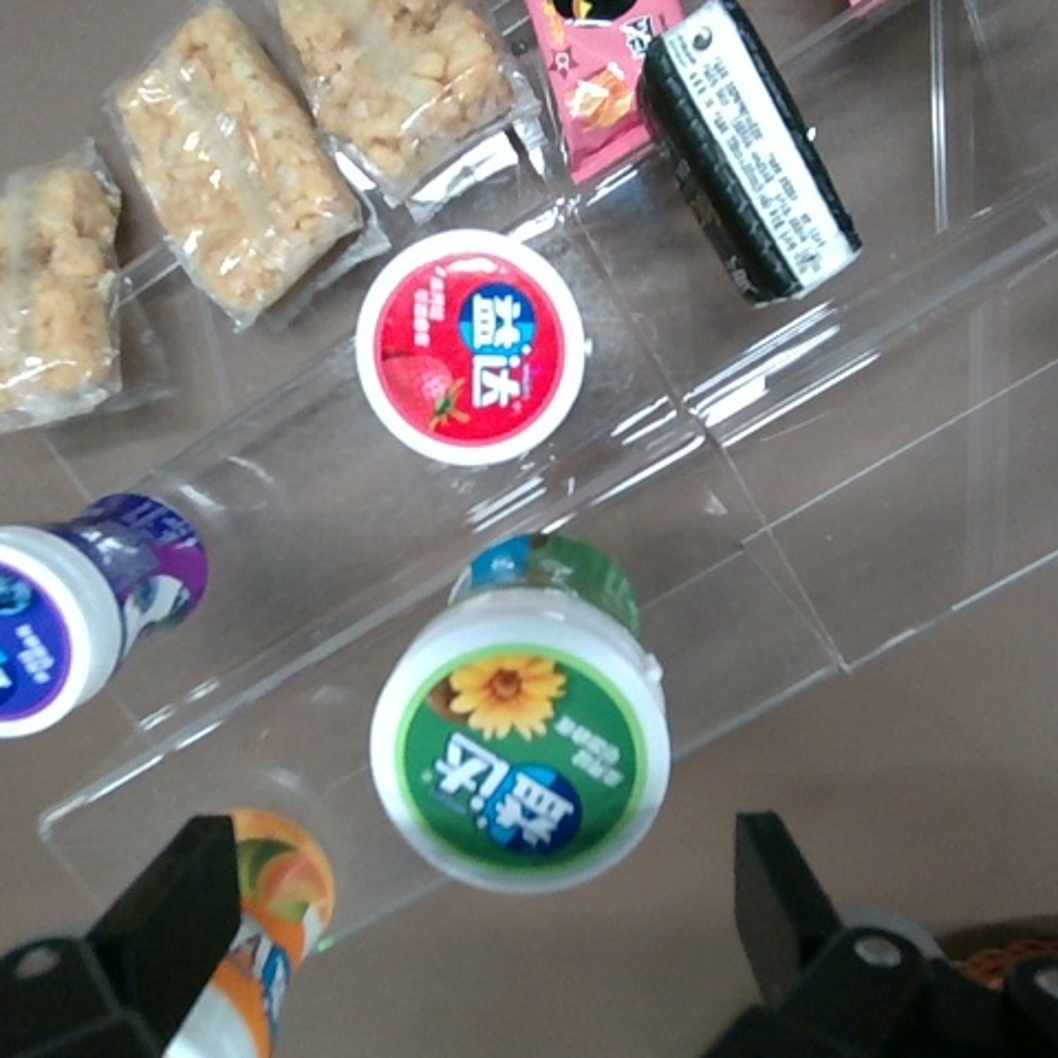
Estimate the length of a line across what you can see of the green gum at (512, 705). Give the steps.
Physical size: about 5.5 cm
Edges: (418, 637), (658, 812)
Size in pixels = sqrt((658 - 418)^2 + (812 - 637)^2) = 297 px
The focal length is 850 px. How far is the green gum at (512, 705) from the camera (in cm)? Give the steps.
Distance = focal length * physical size / size in pixels = 850 * 5.5 / 297 = 15.7 cm
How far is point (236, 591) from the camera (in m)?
0.392
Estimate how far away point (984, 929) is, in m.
0.409
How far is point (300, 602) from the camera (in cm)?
39.1
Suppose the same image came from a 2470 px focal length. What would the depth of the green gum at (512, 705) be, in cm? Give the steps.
Distance = focal length * physical size / size in pixels = 2470 * 5.5 / 297 = 45.7 cm
